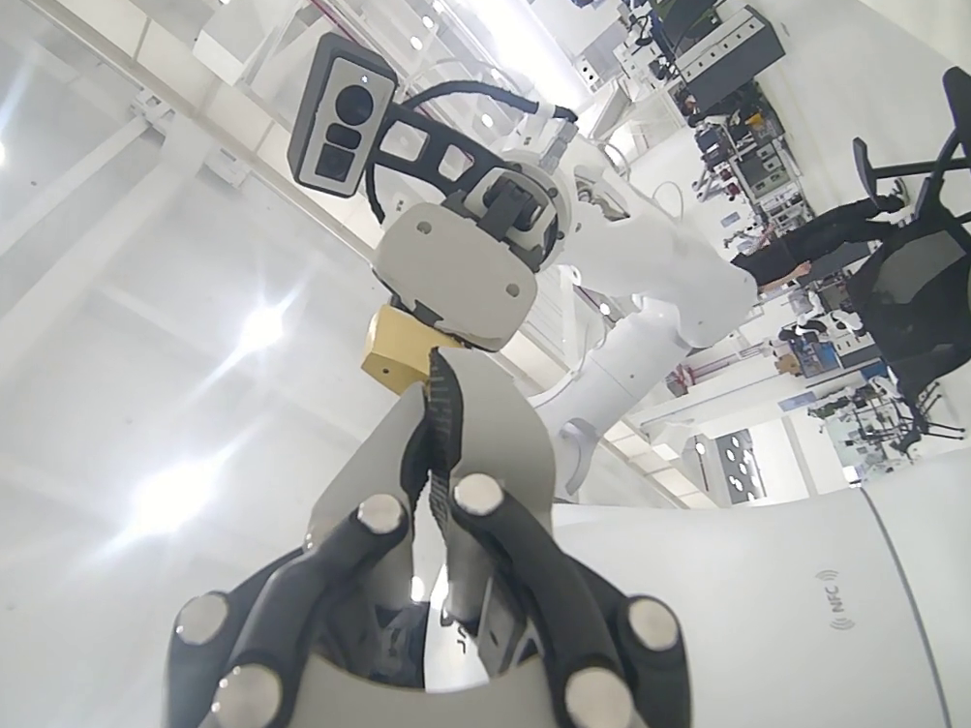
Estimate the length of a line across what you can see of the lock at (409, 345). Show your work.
True span ~ 2.4 cm
Endpoints: (387, 388), (422, 323)
Span in pixels = sqrt((422 - 387)**2 + (388 - 323)**2) = 74 px
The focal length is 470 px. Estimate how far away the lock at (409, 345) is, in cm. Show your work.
Depth = focal length * true span / span in pixels = 470 * 2.4 / 74 = 15.2 cm
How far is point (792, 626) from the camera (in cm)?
29.6
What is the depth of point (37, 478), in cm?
334.3
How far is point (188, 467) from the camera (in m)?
3.839
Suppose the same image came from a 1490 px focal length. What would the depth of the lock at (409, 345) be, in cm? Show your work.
Depth = focal length * true span / span in pixels = 1490 * 2.4 / 74 = 48.3 cm
